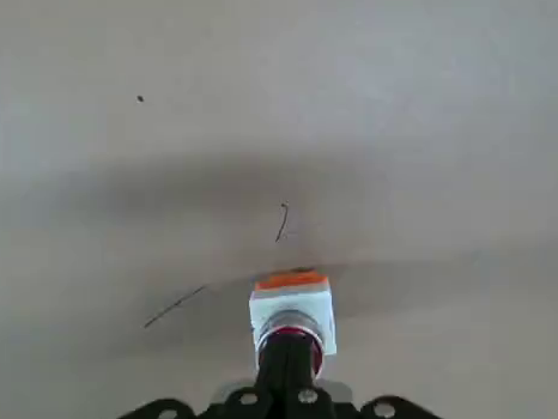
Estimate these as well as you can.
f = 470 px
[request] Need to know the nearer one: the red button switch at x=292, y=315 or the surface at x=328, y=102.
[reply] red button switch at x=292, y=315
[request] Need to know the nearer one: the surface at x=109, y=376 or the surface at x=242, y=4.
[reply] surface at x=242, y=4
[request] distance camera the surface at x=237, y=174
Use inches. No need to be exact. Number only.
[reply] 10
